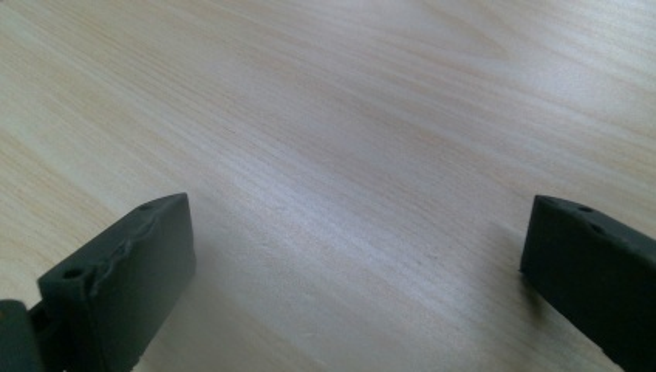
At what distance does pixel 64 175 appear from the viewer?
0.374ft

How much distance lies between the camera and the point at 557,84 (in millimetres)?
141

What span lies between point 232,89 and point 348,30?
0.061 metres

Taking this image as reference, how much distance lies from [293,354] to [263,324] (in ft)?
0.037

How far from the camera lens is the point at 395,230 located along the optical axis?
10.9 centimetres

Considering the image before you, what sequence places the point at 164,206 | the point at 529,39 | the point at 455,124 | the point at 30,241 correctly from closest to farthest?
the point at 164,206
the point at 30,241
the point at 455,124
the point at 529,39

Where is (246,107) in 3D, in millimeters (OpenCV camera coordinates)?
(-31, -30, 131)

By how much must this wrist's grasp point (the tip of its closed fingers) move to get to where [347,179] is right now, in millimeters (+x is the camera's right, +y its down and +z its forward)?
(-2, -9, 5)

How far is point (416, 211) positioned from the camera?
11.2cm

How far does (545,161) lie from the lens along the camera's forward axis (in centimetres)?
12.4

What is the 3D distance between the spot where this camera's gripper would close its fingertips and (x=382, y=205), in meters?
0.010

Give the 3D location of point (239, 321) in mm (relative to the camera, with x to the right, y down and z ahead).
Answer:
(-25, 38, 95)

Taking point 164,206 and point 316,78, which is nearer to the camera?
point 164,206

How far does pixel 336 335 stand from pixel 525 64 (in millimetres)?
137

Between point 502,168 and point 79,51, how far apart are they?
0.579 ft

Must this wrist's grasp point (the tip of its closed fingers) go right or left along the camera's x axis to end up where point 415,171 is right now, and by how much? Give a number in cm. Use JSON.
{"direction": "right", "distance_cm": 2.3}

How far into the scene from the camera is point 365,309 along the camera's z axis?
97mm

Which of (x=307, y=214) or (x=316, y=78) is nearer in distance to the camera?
(x=307, y=214)

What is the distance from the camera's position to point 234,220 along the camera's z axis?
4.28 inches

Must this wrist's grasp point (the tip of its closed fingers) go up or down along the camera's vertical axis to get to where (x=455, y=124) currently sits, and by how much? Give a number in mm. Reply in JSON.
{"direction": "up", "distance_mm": 30}

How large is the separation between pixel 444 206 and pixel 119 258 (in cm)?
9.4

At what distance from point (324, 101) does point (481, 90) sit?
66mm

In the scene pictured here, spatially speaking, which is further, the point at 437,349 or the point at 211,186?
the point at 211,186

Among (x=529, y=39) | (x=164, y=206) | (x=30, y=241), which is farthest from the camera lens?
(x=529, y=39)

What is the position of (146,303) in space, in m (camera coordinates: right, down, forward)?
(-0.036, 0.023, 0.066)

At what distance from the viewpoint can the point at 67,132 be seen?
12.2 cm

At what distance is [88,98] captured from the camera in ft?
0.425
